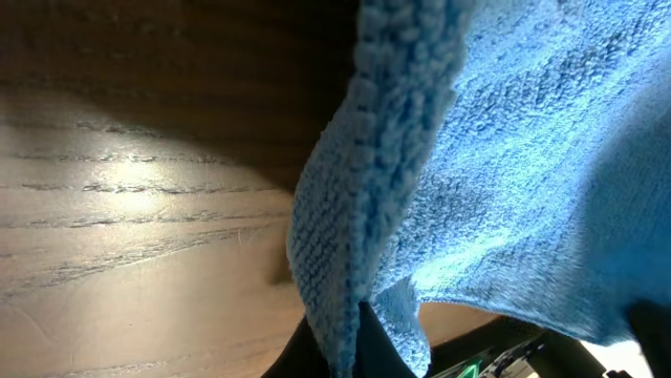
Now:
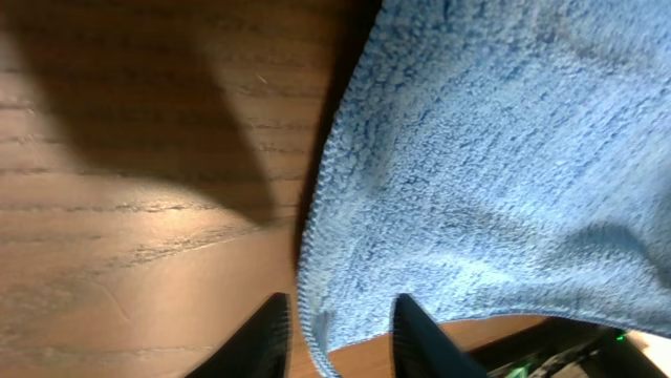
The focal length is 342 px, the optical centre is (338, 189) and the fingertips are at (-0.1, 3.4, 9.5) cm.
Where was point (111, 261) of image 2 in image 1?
[28, 282]
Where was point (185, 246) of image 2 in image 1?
[117, 262]
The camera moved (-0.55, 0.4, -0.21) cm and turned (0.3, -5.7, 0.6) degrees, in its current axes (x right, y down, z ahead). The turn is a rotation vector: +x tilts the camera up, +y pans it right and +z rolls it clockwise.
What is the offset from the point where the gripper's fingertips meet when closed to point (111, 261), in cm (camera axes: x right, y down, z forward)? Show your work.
Same point in image 1: (28, 282)
Lens distortion: small
Corrected for the turn = (28, 282) rotated by (-0.3, 5.7, -0.6) degrees = (86, 279)
Parallax in x = 86 - 111 = -25 px
Pixels from centre = 86 - 338 = -252 px
Depth = (focal length × move right - pixels from centre × move ahead) / parallax = (342 × (-0.55) - (-252) × (-0.21)) / (-25) = (-188.1 - 52.92) / (-25) = -241.02 / (-25) = 9.6 cm
Right of the camera = (x - centre x) × depth / focal length = (111 - 338) × 9.6 / 342 = -6.4 cm
Down from the camera = (y - centre y) × depth / focal length = (261 - 189) × 9.6 / 342 = 2.0 cm
Offset = (right, down, depth) - fingertips = (-6.4, 2.0, 9.6) - (-0.1, 3.4, 9.5) = (-6.3, -1.4, 0.1) cm
Between the fingers? no
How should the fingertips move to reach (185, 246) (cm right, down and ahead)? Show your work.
Same point in image 1: (117, 262)
Lens distortion: small
Corrected for the turn = (117, 262) rotated by (-0.3, 5.7, -0.6) degrees = (163, 262)
Parallax in x = 163 - 185 = -22 px
Pixels from centre = 163 - 338 = -175 px
Depth = (focal length × move right - pixels from centre × move ahead) / parallax = (342 × (-0.55) - (-175) × (-0.21)) / (-22) = (-188.1 - 36.75) / (-22) = -224.85 / (-22) = 10.2 cm
Right of the camera = (x - centre x) × depth / focal length = (185 - 338) × 10.2 / 342 = -4.6 cm
Down from the camera = (y - centre y) × depth / focal length = (246 - 189) × 10.2 / 342 = 1.7 cm
Offset = (right, down, depth) - fingertips = (-4.6, 1.7, 10.2) - (-0.1, 3.4, 9.5) = (-4.5, -1.7, 0.7) cm
Between the fingers? maybe
